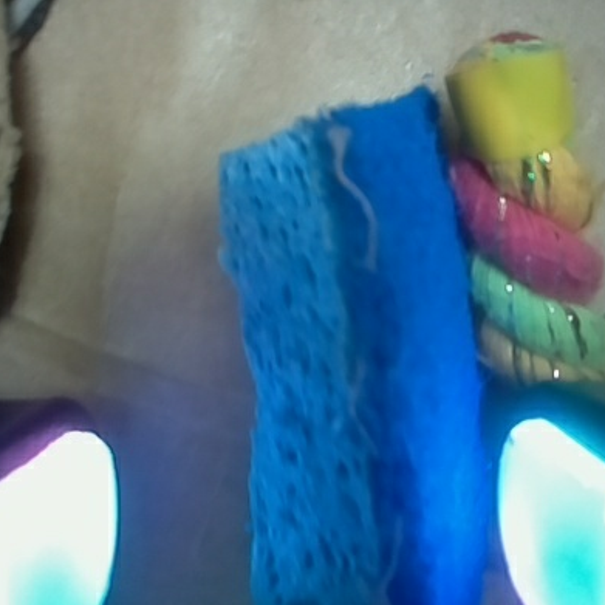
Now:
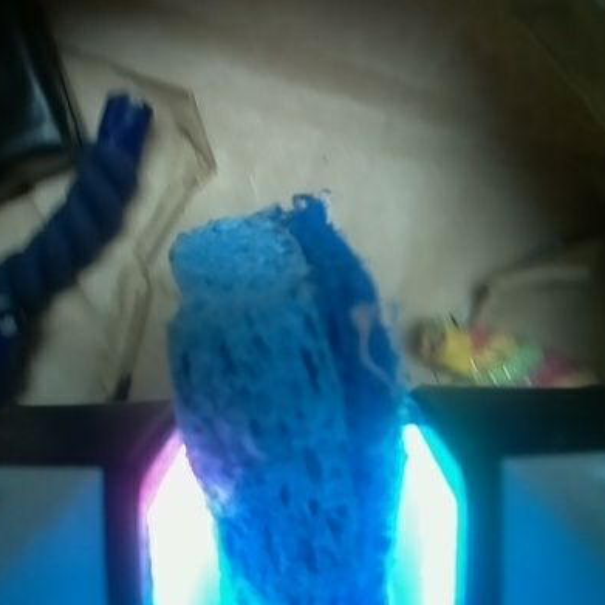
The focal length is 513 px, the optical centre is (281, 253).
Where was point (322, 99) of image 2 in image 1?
out of view
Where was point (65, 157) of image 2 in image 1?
out of view
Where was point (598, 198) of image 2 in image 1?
out of view
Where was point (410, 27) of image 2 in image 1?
out of view
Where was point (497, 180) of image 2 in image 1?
out of view
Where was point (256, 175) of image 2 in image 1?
out of view
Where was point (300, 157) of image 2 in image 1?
out of view
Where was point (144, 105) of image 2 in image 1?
out of view
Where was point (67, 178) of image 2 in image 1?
out of view
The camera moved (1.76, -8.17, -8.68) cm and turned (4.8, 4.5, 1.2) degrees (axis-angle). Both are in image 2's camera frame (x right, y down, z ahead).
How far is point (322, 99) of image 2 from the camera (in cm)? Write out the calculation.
Match in image 1: out of view, so can't triangulate
Depth ≈ 15.9 cm
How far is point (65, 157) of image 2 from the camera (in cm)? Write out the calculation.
Match in image 1: out of view, so can't triangulate
Depth ≈ 13.3 cm
